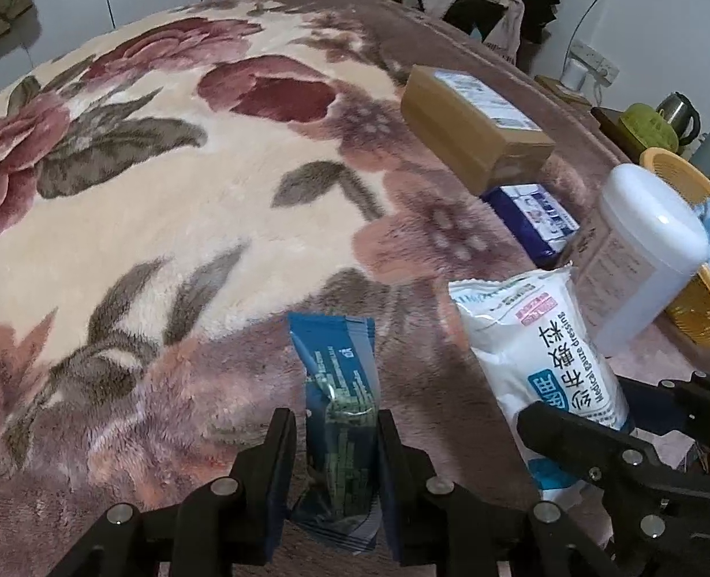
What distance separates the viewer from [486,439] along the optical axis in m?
0.218

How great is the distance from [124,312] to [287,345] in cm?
13.5

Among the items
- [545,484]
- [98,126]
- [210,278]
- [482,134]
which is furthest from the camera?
[98,126]

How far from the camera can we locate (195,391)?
0.744 feet

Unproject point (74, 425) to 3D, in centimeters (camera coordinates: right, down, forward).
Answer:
(-21.2, 9.6, 19.1)

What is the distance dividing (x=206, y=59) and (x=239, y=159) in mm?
347

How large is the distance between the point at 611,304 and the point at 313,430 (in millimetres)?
237

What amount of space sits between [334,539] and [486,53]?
32.09 inches

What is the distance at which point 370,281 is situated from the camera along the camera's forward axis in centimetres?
27.7

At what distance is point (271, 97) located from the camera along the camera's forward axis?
15.68 inches

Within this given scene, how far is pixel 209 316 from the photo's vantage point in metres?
0.251

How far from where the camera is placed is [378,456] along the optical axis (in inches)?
3.76

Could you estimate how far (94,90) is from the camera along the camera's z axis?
1.477 ft

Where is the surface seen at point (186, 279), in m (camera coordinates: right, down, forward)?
(-0.134, -0.010, 0.262)

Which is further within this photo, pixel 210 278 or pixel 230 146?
pixel 230 146

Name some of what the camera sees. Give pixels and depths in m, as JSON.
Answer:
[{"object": "gauze pack", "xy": [541, 345], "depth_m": 0.104}, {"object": "floral blanket", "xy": [108, 223], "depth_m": 0.298}, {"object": "narrow blue sachet", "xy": [339, 391], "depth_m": 0.102}]

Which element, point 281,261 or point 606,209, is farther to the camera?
point 281,261

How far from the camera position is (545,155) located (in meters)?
0.328
